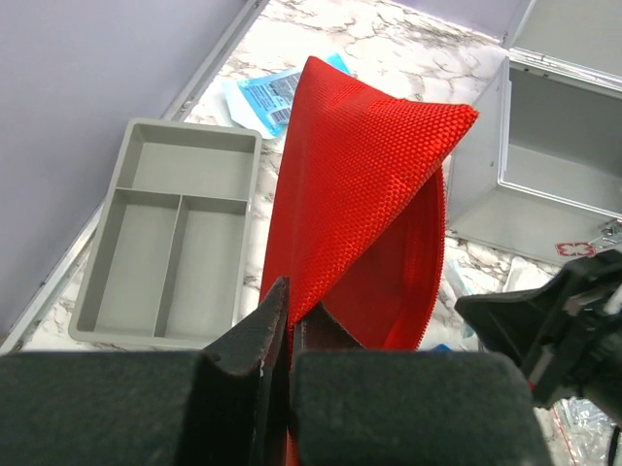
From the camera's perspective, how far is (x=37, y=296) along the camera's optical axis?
38.2 centimetres

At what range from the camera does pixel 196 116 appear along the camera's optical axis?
46.1 centimetres

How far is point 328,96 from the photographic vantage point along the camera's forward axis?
128 millimetres

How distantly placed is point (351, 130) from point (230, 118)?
0.388 m

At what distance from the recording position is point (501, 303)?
0.888 feet

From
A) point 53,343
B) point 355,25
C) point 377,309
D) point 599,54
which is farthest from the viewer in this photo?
point 355,25

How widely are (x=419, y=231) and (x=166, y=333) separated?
30.0cm

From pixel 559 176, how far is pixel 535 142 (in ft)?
0.175

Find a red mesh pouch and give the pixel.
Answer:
(360, 194)

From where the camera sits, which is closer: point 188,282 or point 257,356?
point 257,356

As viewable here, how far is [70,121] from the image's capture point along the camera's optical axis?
350 mm

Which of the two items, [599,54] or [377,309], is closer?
[377,309]

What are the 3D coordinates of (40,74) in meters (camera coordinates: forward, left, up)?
(0.303, 0.220, 0.131)

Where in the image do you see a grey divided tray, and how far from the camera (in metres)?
[166,244], 0.395 metres

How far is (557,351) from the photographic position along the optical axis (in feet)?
0.698

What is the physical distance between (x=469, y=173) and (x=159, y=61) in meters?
0.374

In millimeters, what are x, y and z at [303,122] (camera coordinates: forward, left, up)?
(133, 4, 40)

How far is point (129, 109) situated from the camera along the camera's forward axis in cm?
42.2

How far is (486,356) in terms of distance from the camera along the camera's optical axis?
3.4 cm
